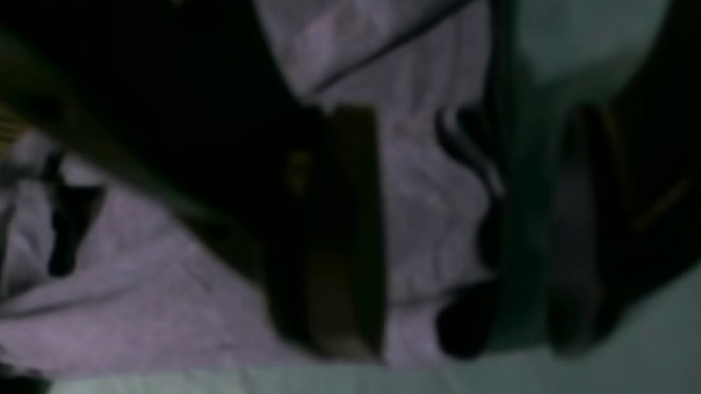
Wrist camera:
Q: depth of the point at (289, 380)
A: 252 millimetres.
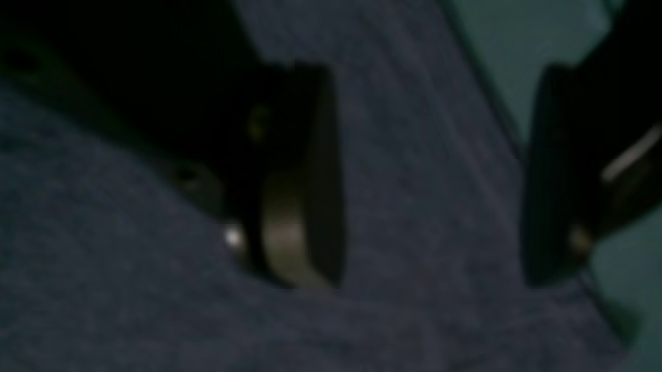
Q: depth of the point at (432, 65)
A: 247 millimetres.
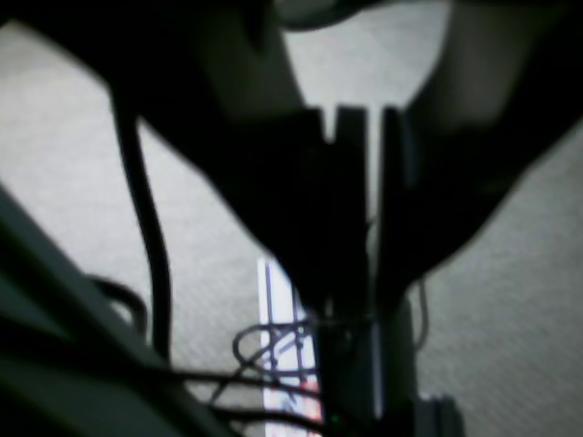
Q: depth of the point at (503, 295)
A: 624 millimetres.
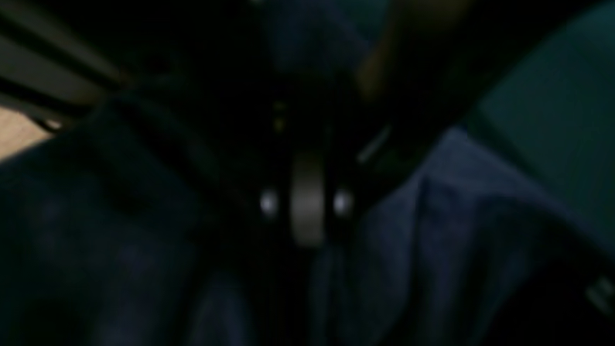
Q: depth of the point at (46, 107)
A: 281 millimetres.
